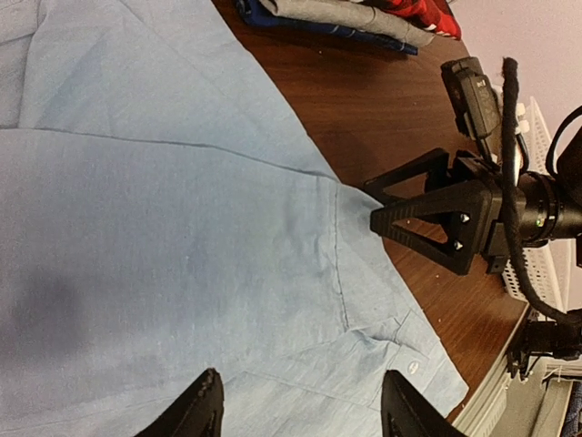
If the left and right halves of the photo were swapped, would the part of the grey cloth at 183,236 end up in the left half?
A) no
B) yes
Answer: A
If you push the grey cloth at 183,236 toward the centre of the photo, on which side of it are you, left or right?
A) right
B) left
Answer: B
